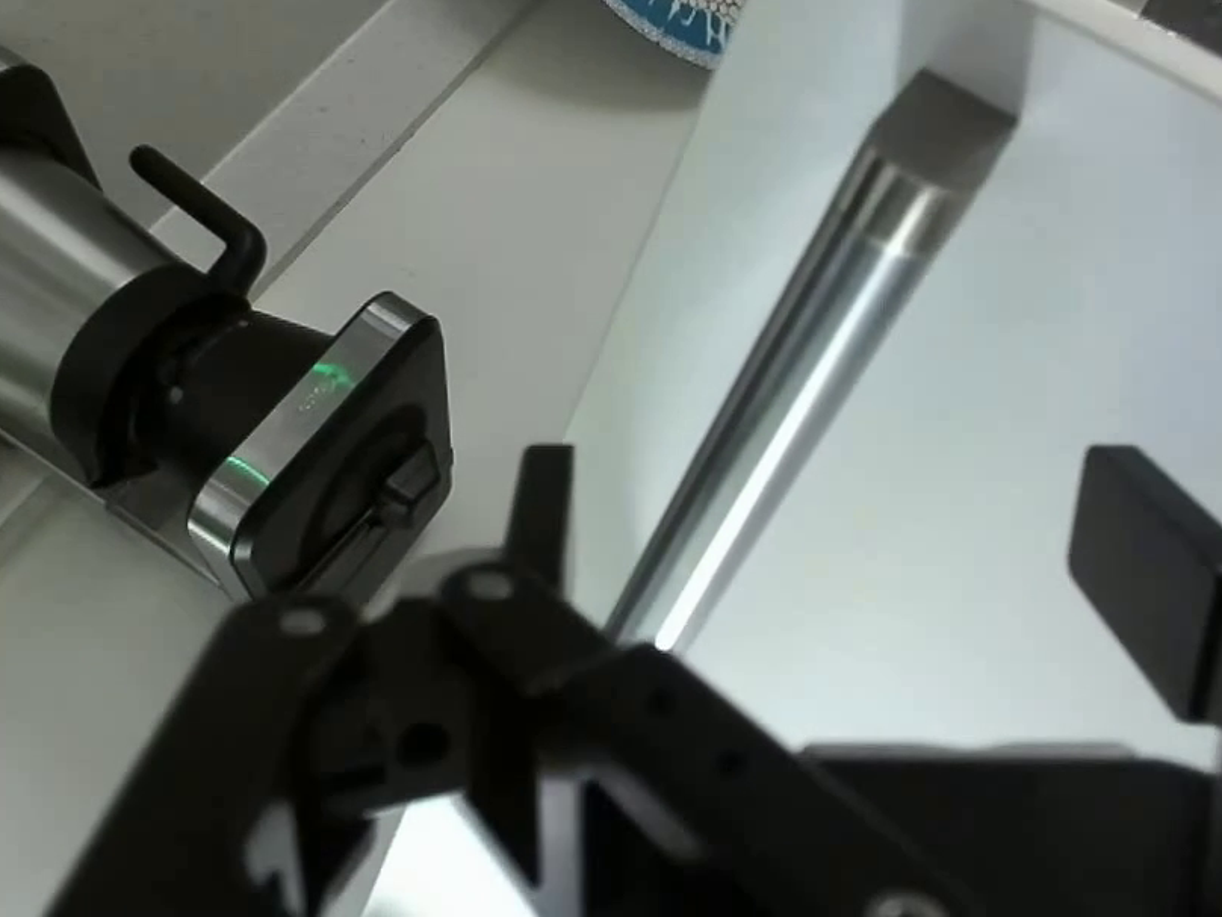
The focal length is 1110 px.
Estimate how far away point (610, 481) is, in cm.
22.2
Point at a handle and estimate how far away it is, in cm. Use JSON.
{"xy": [791, 386], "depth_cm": 15.8}
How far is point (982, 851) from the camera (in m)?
0.085
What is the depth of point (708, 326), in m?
0.194
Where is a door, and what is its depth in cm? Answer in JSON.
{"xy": [1157, 403], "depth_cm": 16.3}
